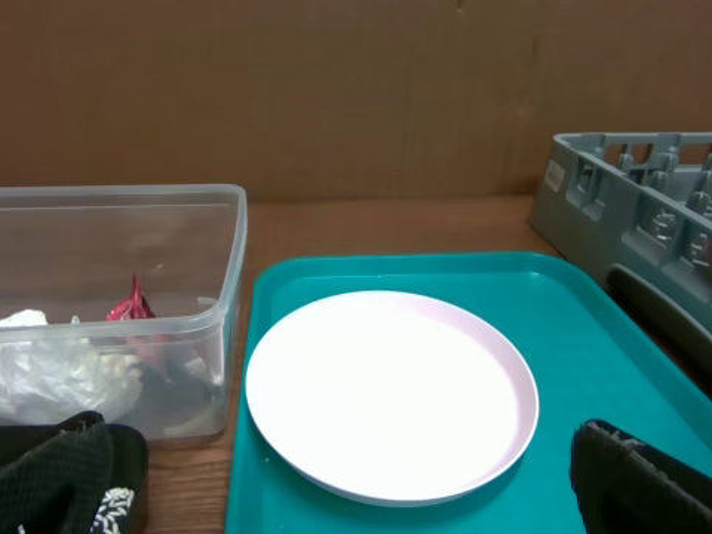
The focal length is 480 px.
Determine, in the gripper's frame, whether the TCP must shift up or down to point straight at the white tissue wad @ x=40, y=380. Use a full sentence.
In the tool frame, pointing straight at the white tissue wad @ x=40, y=380 requires the gripper to move down.
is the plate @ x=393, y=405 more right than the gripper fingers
Yes.
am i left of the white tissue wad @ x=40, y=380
No.
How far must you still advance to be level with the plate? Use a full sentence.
The forward offset of the plate from the gripper's fingertips along the approach axis is 170mm.
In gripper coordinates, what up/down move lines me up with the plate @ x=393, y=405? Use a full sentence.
For the arm to point straight at the plate @ x=393, y=405, its up/down shift in the gripper frame is 144mm down.
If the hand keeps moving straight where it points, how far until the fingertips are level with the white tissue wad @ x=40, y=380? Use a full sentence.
The along-axis distance from the fingertips to the white tissue wad @ x=40, y=380 works out to 123mm.
